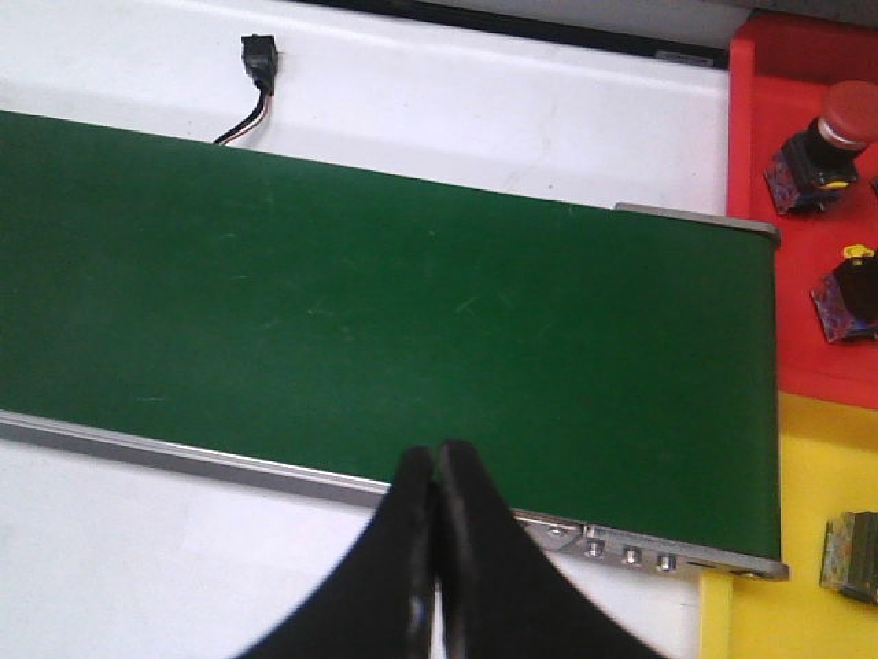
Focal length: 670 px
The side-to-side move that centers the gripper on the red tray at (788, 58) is 21.9 cm to the right.
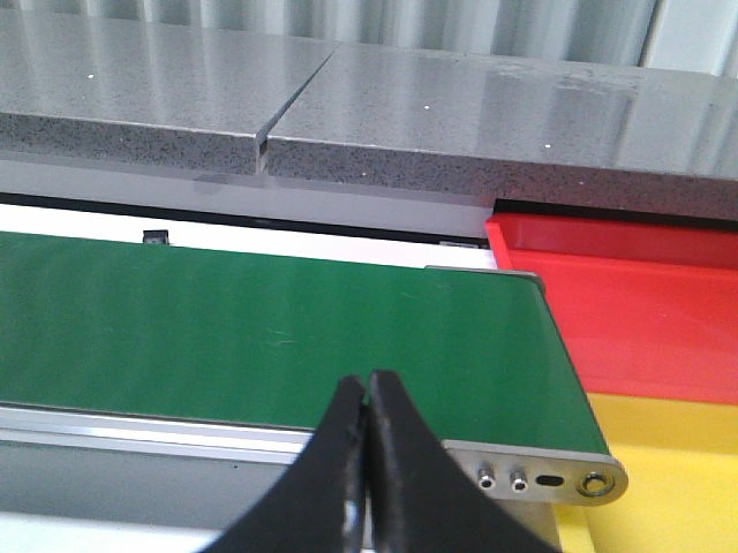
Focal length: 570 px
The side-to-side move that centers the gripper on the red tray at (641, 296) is 23.4 cm to the right.
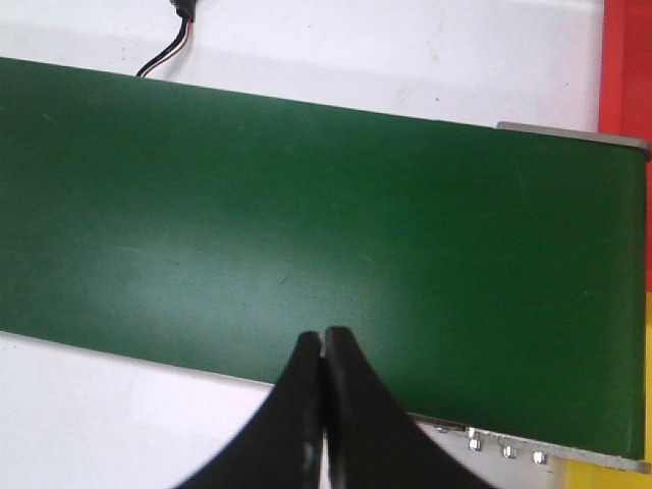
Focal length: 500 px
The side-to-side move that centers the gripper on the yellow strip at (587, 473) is 13.2 cm to the right.
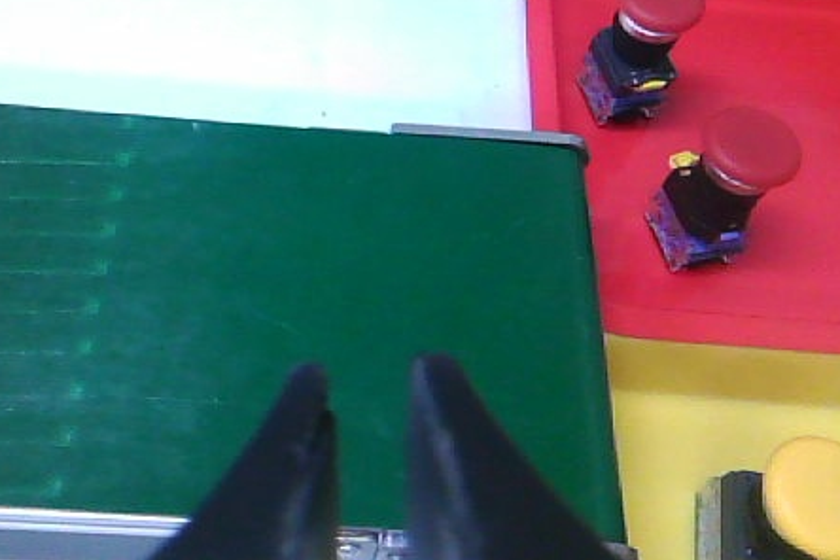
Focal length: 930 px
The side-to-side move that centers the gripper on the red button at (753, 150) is 14.6 cm to the right.
